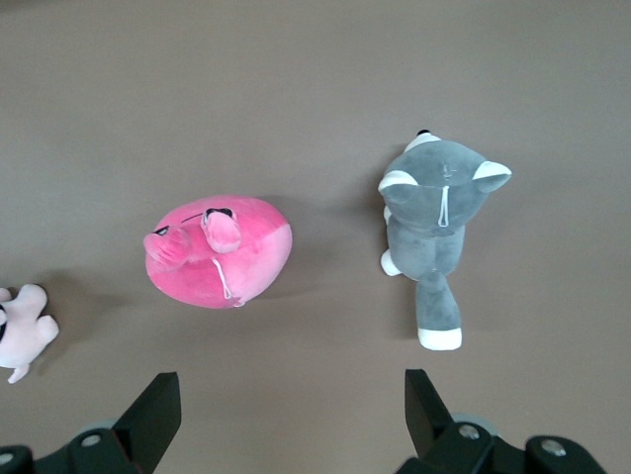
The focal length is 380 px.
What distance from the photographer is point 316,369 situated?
0.595m

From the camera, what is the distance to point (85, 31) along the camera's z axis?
0.561 metres

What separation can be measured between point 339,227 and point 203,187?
213 millimetres

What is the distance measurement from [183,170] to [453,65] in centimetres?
42.2

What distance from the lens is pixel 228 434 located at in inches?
24.03

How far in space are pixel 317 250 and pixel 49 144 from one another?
438 mm

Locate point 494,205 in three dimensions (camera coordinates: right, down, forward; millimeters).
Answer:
(262, -46, 558)

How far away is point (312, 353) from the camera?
1.944 feet

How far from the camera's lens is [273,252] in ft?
1.555

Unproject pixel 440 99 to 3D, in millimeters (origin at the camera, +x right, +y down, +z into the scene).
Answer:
(180, -198, 547)

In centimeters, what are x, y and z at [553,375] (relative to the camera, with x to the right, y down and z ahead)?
(36.4, 21.2, 57.7)

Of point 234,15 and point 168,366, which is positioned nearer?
point 234,15

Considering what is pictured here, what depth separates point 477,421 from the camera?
589 millimetres

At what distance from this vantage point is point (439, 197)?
16.12 inches

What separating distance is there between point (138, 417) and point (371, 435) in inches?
22.36

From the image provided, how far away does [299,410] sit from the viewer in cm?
60.2

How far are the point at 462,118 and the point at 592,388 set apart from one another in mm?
456

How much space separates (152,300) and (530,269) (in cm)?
57.7

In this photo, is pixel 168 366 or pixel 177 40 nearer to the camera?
pixel 177 40

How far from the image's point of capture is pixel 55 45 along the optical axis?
56.5 centimetres
